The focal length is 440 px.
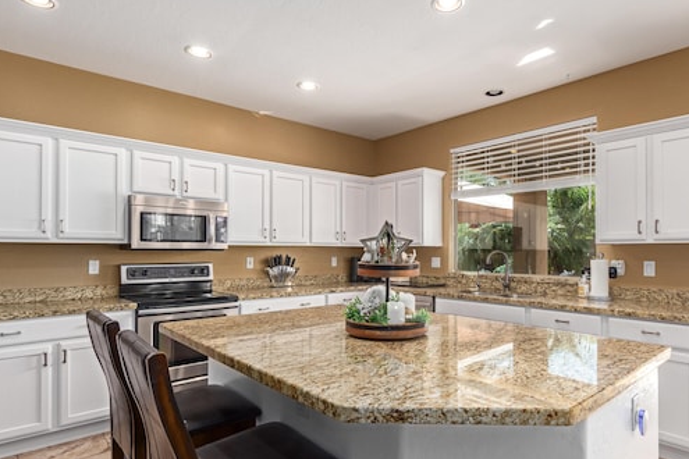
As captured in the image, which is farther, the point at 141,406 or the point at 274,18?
the point at 274,18

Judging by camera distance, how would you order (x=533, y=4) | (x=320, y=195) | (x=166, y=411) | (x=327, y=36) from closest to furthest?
1. (x=166, y=411)
2. (x=533, y=4)
3. (x=327, y=36)
4. (x=320, y=195)

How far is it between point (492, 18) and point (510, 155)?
1.79m

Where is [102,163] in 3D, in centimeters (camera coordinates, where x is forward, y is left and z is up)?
(348, 185, 50)

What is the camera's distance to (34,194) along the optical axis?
3209mm

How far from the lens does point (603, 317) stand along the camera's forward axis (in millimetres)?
2811

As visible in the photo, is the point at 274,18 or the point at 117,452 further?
the point at 274,18

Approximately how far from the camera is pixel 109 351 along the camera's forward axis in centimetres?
148

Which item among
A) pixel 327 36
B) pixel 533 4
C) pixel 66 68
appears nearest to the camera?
pixel 533 4

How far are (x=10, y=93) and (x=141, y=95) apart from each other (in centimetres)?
91

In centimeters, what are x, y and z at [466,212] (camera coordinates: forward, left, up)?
(473, -135, 19)

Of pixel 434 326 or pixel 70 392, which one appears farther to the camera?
pixel 70 392

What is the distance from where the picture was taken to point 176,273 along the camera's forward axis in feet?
13.0

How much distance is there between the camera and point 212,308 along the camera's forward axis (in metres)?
3.53

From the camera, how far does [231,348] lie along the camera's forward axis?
1601mm

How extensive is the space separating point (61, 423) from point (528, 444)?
3.04 m

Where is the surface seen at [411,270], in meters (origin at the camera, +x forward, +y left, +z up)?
(1.79, -0.28, -0.17)

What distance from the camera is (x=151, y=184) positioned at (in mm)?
3718

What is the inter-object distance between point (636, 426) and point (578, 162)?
2894mm

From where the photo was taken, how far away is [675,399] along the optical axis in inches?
97.2

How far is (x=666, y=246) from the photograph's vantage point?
3.05 meters

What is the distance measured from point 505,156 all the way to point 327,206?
1.94 meters

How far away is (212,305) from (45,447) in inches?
54.4
